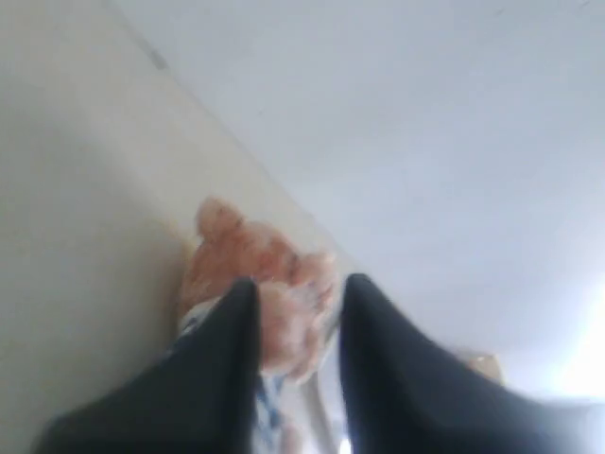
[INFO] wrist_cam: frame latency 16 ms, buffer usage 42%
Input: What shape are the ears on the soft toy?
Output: The toy's ears are small and rounded.
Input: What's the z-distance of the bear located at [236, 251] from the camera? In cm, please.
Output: 28.7
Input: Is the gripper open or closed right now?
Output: It looks partly open
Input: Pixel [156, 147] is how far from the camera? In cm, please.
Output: 39.1
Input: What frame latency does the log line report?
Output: 16 ms
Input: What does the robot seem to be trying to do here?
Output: Pick up a stuffed toy
